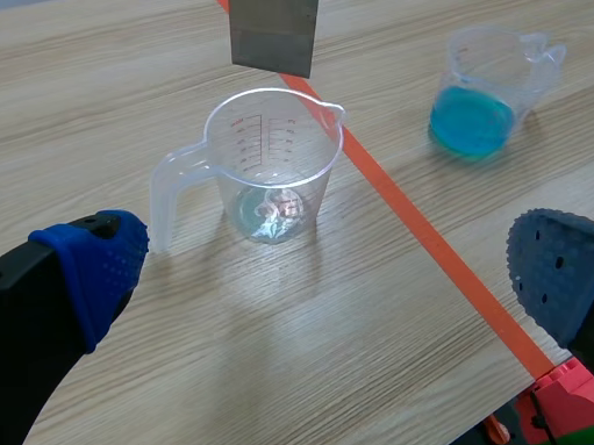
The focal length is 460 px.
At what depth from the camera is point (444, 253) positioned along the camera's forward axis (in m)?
0.365

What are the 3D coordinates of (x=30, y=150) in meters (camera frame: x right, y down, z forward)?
(-0.231, -0.063, 0.390)

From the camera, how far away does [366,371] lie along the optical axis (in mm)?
305

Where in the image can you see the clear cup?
[271, 163]

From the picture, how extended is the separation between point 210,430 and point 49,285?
0.746 ft

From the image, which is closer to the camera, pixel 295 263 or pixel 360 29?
pixel 295 263

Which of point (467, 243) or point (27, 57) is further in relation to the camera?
point (27, 57)

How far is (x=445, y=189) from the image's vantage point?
40.5 cm

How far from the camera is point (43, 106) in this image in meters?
0.423

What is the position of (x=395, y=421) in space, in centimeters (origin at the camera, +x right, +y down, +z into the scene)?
(6.2, 12.5, 28.8)

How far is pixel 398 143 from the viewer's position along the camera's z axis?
0.435 meters

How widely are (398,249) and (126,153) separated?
0.246 m

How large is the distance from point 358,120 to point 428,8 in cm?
25.0

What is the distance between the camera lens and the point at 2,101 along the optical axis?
42.2cm

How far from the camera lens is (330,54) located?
0.510 m

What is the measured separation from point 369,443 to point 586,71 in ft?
1.646

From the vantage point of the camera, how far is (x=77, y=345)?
90 mm

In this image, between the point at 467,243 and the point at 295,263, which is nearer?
the point at 295,263
